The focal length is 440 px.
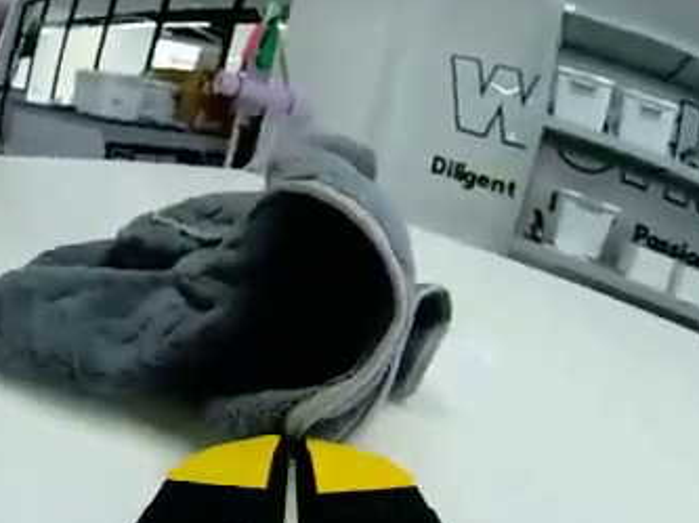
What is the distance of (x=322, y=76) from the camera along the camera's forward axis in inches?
103.09

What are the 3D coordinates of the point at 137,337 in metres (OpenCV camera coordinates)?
(-0.087, 0.033, 0.167)

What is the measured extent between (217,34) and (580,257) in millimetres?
3656

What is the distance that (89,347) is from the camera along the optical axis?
0.157 meters

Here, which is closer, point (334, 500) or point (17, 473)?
point (334, 500)

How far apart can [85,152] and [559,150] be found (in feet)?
8.507

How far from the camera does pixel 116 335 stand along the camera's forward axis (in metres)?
0.164

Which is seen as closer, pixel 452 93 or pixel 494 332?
pixel 494 332

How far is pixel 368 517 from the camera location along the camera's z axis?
76 mm

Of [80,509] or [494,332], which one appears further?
[494,332]

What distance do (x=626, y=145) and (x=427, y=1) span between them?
1.557m

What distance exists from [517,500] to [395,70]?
2705mm

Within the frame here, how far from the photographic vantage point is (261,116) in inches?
107.97

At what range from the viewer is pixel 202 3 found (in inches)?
148.15

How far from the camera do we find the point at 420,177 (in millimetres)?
2613

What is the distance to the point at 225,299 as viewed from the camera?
176 mm

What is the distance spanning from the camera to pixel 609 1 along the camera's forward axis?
6.678 ft

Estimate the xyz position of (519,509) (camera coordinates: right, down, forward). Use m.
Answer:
(0.080, 0.110, 0.166)

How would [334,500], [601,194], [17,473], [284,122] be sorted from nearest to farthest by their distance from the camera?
[334,500] < [17,473] < [601,194] < [284,122]

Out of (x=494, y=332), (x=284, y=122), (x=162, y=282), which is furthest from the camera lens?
(x=284, y=122)

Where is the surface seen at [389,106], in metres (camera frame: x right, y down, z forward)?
(0.263, -0.941, 2.599)

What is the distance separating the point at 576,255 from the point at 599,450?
1.954 metres

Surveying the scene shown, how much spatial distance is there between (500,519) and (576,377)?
22.0 cm
